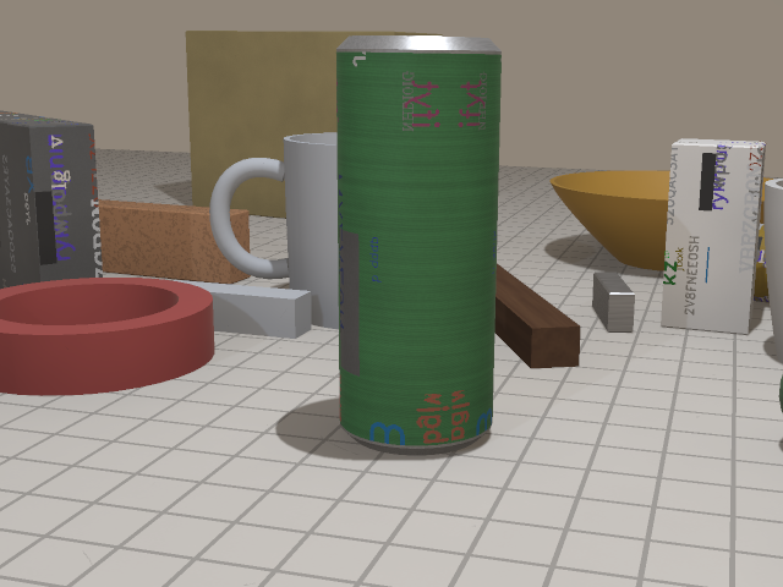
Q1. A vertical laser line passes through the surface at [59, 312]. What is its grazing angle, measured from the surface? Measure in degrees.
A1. 0

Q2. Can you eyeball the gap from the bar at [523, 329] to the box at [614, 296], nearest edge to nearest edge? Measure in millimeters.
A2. 32

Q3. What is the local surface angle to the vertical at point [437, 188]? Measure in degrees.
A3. 0

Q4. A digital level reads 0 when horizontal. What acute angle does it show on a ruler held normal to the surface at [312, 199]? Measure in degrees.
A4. 1

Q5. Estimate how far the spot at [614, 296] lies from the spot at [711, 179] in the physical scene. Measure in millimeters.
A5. 71

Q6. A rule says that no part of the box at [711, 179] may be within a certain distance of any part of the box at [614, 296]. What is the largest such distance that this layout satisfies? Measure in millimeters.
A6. 16

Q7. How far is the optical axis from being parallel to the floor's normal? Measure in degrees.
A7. 77

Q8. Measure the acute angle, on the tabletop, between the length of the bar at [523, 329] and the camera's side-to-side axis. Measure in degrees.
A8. 81

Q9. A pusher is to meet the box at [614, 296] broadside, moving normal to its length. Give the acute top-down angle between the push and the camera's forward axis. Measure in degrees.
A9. 88

